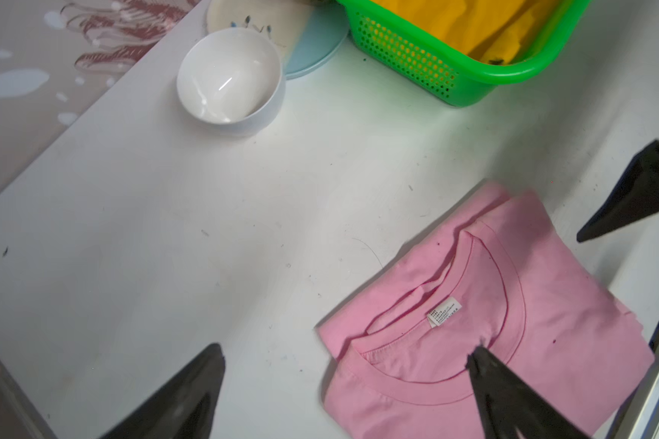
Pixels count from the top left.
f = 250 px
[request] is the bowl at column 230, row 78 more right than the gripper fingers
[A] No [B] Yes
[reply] [A] No
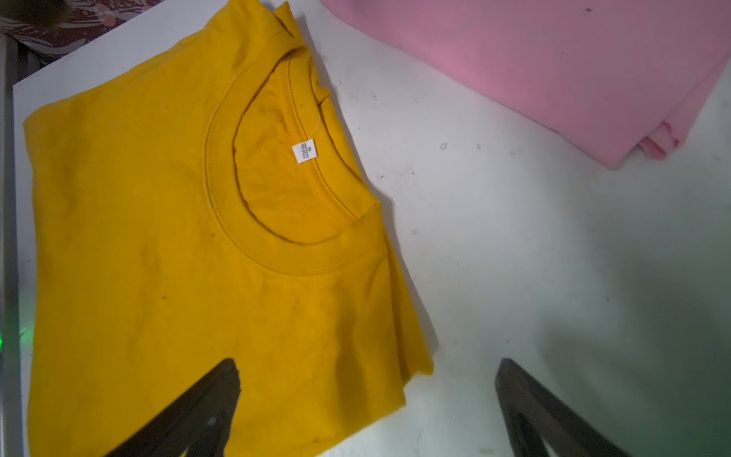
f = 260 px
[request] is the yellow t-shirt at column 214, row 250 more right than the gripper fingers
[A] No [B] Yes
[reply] [A] No
